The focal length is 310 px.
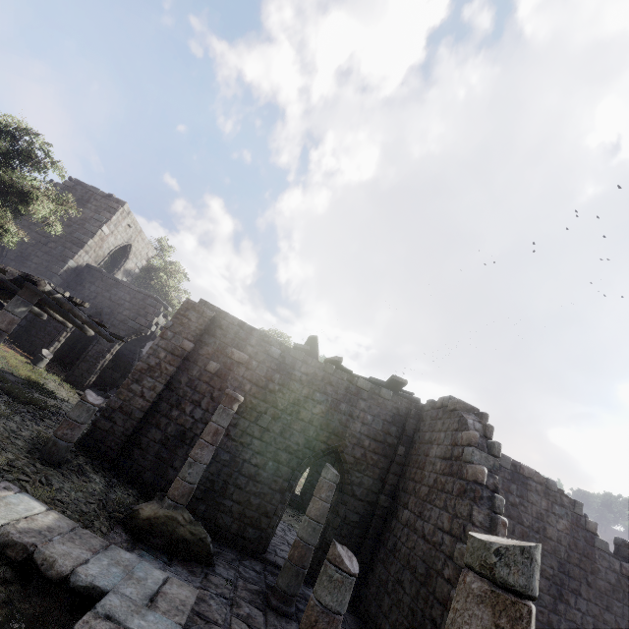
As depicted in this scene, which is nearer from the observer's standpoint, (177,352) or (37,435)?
(37,435)

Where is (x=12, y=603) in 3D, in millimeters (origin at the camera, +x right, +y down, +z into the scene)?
(-4234, 4055, 4406)

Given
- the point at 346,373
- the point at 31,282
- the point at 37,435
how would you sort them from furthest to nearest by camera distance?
the point at 346,373 → the point at 31,282 → the point at 37,435

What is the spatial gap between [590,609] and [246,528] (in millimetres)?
12195

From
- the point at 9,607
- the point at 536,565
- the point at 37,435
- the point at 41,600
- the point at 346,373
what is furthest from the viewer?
the point at 346,373

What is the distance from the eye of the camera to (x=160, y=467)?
10.8 m

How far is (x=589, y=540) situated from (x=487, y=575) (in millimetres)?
14429

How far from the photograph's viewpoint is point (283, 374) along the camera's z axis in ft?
41.1

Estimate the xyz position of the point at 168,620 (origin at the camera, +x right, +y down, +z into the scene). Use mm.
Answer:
(-2217, 4650, 4777)

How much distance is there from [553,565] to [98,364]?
22.7m

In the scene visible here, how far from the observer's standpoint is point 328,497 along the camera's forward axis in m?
8.42

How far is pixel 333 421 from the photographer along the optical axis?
12.1 metres

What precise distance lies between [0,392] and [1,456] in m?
4.83

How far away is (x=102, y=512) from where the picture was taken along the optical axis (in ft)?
25.3

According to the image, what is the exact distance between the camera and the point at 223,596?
22.6ft

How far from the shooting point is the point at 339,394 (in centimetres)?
1252

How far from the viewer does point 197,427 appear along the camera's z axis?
1134 centimetres

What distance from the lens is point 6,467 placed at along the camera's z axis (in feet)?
21.5

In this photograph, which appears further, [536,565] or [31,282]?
[31,282]

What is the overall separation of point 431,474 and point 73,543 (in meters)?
8.56

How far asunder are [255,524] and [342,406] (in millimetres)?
4953

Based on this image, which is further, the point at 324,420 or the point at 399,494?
the point at 324,420

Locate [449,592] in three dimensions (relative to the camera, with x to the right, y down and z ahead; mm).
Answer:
(2788, 5728, 6488)
